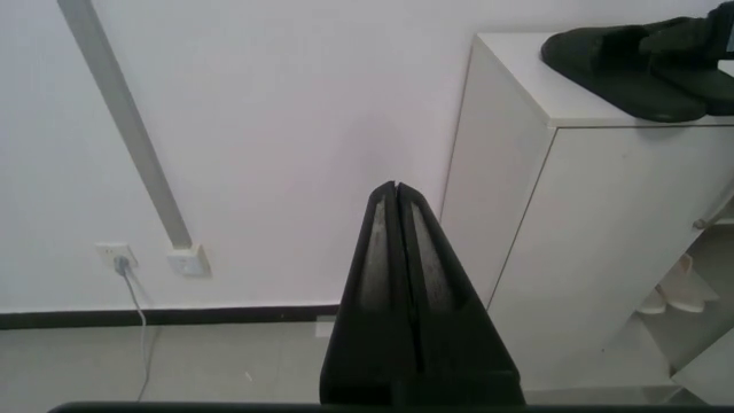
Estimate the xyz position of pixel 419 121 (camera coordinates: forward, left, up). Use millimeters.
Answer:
(706, -109, 172)

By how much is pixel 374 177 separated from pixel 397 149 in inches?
3.09

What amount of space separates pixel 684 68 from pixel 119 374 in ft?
4.31

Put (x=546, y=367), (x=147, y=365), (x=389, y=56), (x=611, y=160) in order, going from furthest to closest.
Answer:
1. (x=147, y=365)
2. (x=546, y=367)
3. (x=389, y=56)
4. (x=611, y=160)

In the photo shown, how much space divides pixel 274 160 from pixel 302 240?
22.7cm

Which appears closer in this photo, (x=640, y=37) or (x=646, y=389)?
(x=640, y=37)

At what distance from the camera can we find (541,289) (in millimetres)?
574

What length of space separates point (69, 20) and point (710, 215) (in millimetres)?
965

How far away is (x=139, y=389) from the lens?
955 mm

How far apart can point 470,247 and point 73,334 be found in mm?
1115

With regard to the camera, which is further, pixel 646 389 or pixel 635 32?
pixel 646 389

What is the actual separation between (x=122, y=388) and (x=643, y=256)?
1.19 meters

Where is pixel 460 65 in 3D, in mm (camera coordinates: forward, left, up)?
(646, -173, 255)

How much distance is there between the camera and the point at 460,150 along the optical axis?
0.69 meters

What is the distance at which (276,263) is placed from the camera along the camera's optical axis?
938 millimetres

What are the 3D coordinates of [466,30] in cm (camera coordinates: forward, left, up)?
(61.6, -17.5, 30.3)

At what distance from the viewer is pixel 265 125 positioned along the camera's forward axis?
699 millimetres

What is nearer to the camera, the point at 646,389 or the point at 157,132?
the point at 157,132

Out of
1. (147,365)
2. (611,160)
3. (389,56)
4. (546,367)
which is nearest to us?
(611,160)

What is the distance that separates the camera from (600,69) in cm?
42.2

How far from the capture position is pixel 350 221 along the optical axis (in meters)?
0.86

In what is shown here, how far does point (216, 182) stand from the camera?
77.4cm

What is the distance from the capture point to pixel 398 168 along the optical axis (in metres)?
0.77
